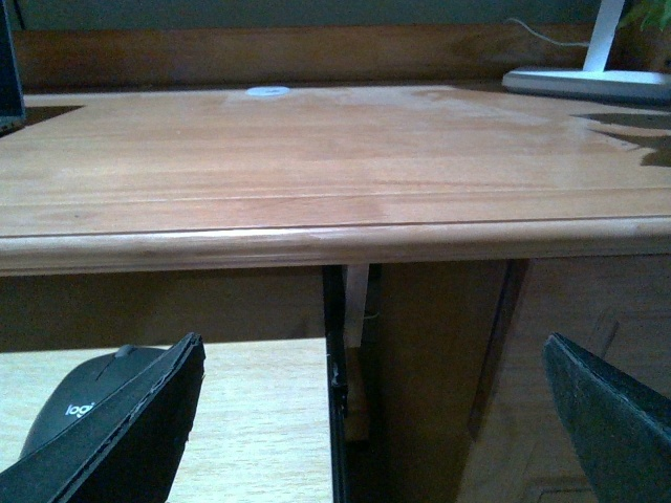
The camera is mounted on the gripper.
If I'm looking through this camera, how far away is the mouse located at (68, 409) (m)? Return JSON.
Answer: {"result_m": 0.191}
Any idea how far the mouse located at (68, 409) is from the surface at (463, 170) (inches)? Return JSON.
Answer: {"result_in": 11.5}
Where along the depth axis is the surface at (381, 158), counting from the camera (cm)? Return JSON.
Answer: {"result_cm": 34.6}
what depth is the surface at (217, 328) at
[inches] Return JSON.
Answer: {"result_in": 10.8}
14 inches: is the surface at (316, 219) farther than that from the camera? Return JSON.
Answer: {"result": false}
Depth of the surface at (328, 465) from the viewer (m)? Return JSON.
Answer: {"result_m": 0.193}
